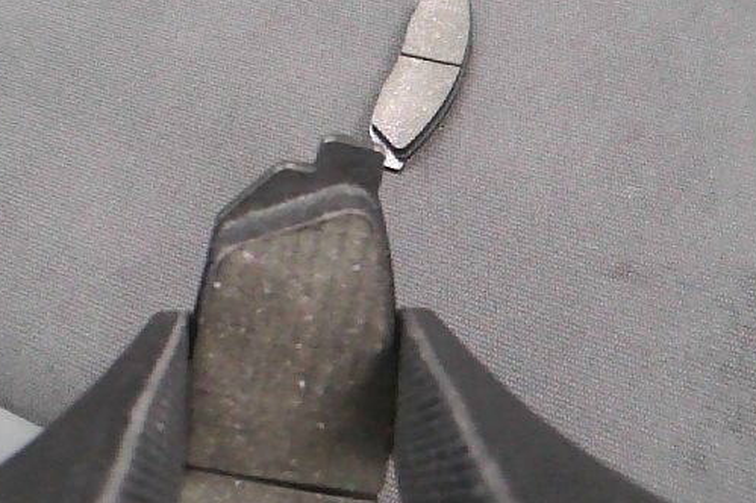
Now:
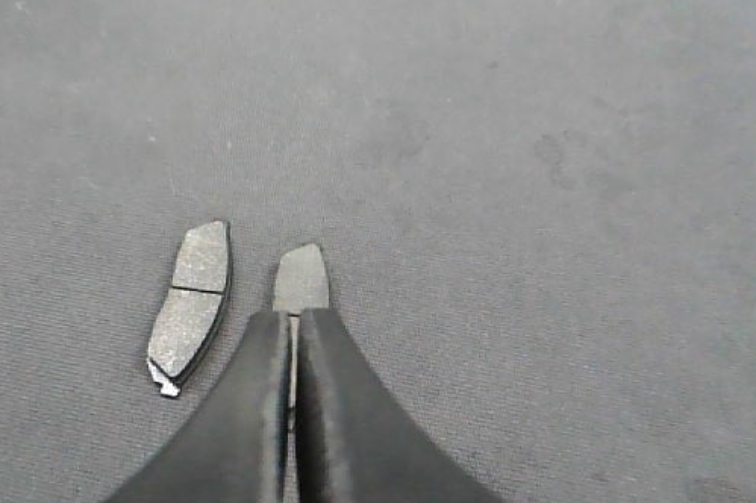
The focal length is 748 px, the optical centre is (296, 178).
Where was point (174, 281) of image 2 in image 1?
[405, 47]
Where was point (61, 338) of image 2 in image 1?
[278, 98]
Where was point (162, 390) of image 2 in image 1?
[385, 162]
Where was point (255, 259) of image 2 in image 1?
[499, 33]
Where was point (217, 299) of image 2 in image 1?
[454, 71]
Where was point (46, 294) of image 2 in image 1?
[263, 51]
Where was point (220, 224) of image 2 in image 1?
out of view
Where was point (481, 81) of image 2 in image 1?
out of view
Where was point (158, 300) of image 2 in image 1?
[384, 69]
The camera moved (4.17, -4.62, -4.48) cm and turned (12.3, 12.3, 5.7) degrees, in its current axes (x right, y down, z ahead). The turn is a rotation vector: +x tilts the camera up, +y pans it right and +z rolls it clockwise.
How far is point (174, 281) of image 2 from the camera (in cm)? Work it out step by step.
Same point in image 1: (405, 47)
Lens distortion: small
Without the rotation = (405, 47) rotated by (-12.3, -12.3, -5.7) degrees = (238, 208)
Disparity in y = 208 − 281 = -73 px
Pixels from centre = 208 − 178 = 30 px
Depth = (focal length × move down − pixels from centre × move ahead) ÷ disparity = (748 × (-4.62) − 30 × (-4.48)) ÷ (-73) = (-3455.76 − (-134.4)) ÷ (-73) = -3321.36 ÷ (-73) = 45.5 cm
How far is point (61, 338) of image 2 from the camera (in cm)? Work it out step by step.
Same point in image 1: (278, 98)
Lens distortion: small
Without the rotation = (278, 98) rotated by (-12.3, -12.3, -5.7) degrees = (114, 270)
Disparity in y = 270 − 338 = -68 px
Pixels from centre = 270 − 178 = 92 px
Depth = (focal length × move down − pixels from centre × move ahead) ÷ disparity = (748 × (-4.62) − 92 × (-4.48)) ÷ (-68) = (-3455.76 − (-412.16)) ÷ (-68) = -3043.6 ÷ (-68) = 44.8 cm
